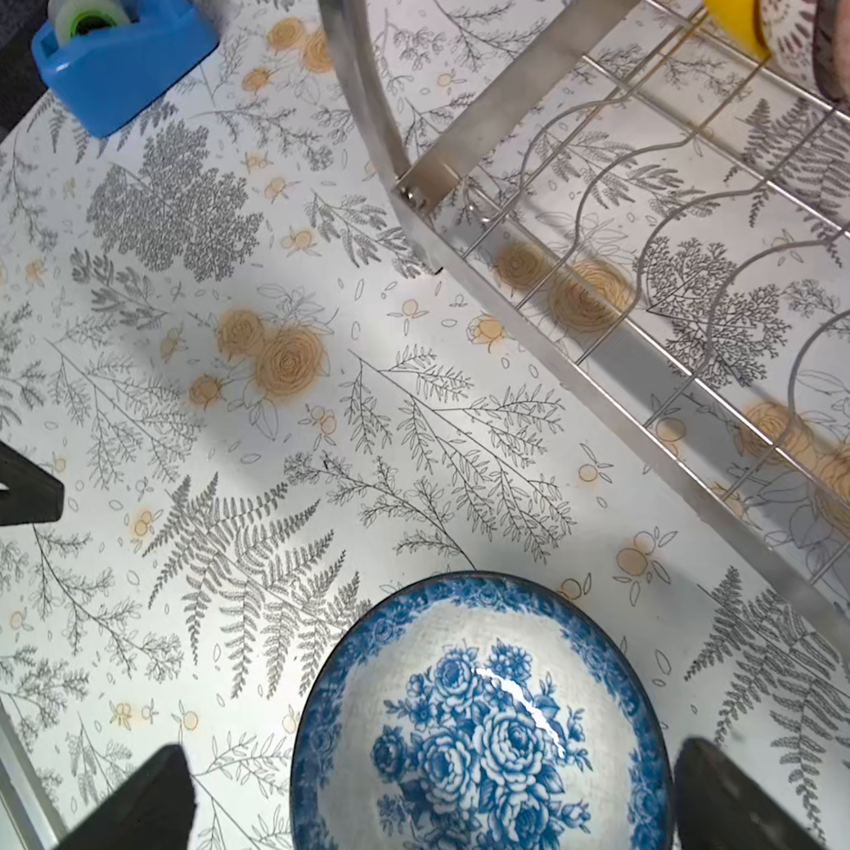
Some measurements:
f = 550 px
Prompt: In the image, should the blue-and-white bowl located at <483, 777> move up or down to reach the yellow bowl located at <740, 0>?
Response: up

Prompt: Which sideways direction, as seen in the image, moves the gripper away from the yellow bowl located at <740, 0>?
Response: left

Prompt: Which sideways direction should the gripper take to line up with the blue-and-white bowl located at <483, 777>?
Response: right

